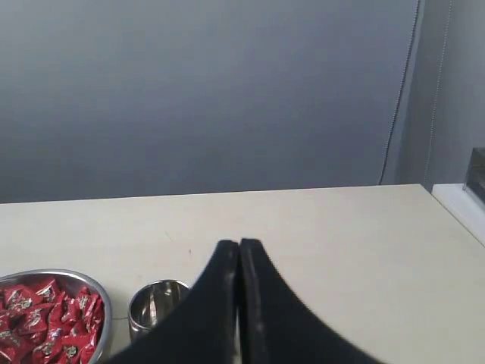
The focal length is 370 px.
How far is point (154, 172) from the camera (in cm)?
100.8
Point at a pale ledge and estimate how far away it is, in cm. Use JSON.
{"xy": [462, 208], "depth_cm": 63.3}
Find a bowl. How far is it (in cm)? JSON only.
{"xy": [92, 285], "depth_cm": 46.7}
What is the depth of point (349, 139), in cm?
102.4
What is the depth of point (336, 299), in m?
0.481
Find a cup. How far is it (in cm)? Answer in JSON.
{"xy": [153, 305], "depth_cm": 41.2}
